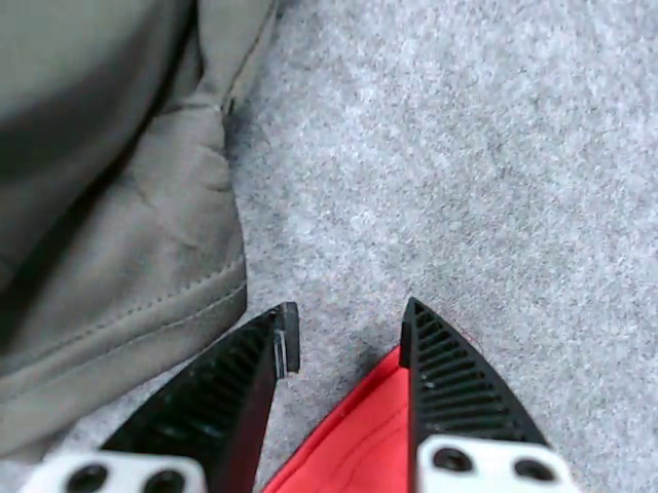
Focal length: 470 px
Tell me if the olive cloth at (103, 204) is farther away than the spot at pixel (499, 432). Yep
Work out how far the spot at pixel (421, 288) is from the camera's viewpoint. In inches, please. 5.9 in
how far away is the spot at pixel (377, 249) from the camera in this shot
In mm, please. 145 mm
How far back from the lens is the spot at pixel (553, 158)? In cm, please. 15.7 cm
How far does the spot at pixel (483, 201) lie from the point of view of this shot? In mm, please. 152 mm
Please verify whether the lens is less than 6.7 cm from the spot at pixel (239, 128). Nope
